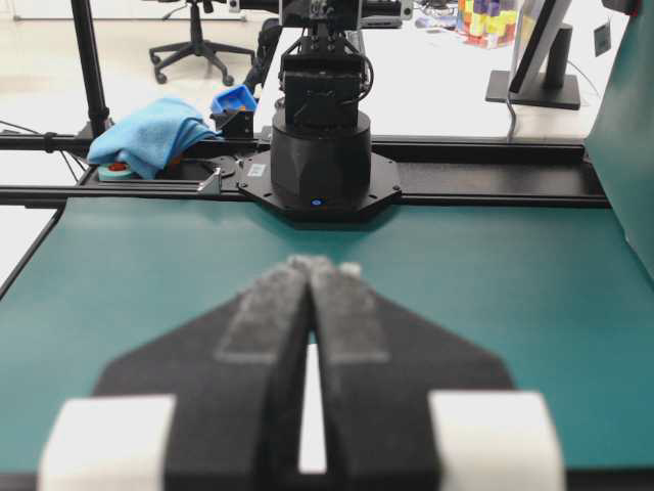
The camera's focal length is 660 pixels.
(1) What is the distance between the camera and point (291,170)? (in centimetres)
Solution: It's roughly 77.7 centimetres from the lens.
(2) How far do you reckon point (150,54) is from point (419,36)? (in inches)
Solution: 94.4 inches or so.
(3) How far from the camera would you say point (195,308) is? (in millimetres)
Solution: Depth: 635 millimetres.
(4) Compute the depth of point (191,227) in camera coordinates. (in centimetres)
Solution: Point (191,227) sits about 76.6 centimetres away.
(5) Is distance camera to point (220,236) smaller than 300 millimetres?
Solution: no
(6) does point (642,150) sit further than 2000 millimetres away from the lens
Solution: no
